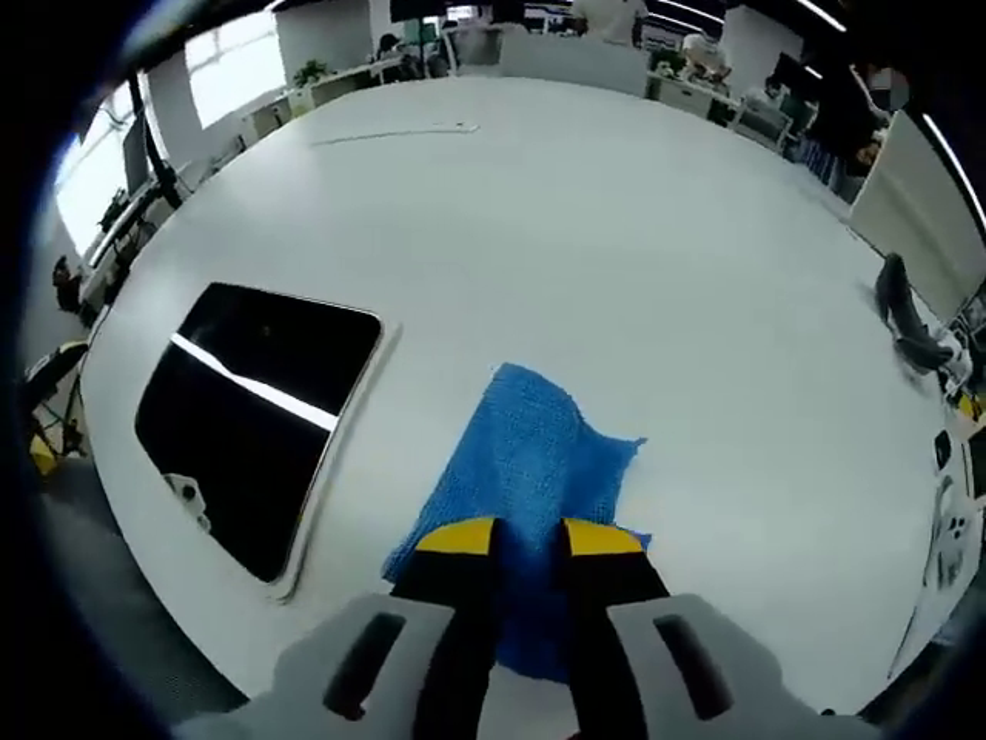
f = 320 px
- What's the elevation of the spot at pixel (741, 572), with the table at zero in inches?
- 0.0 in
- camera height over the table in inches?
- 5.6 in
